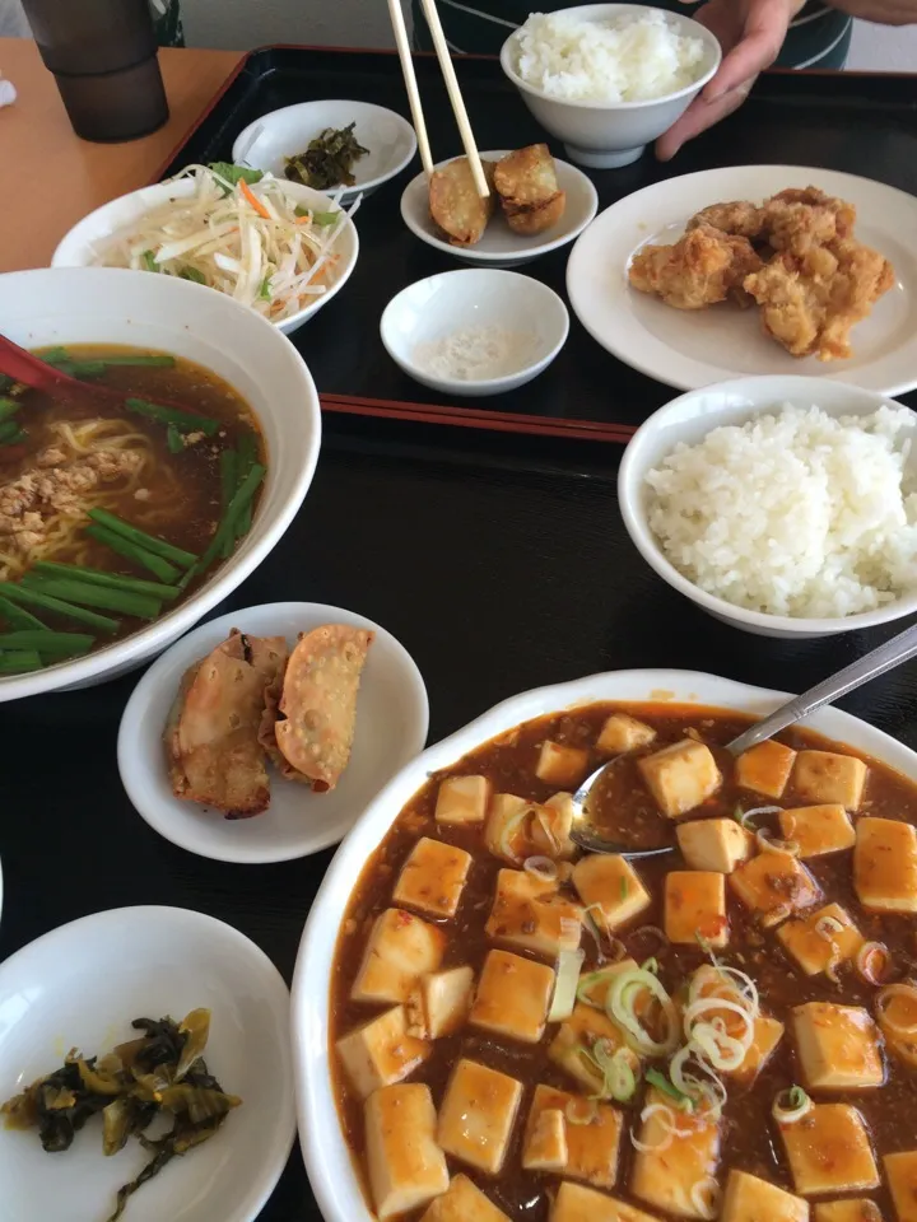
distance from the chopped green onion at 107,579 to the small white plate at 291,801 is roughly 113 mm
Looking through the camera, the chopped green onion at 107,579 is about 459 mm away.
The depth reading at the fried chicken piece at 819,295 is 571 mm.
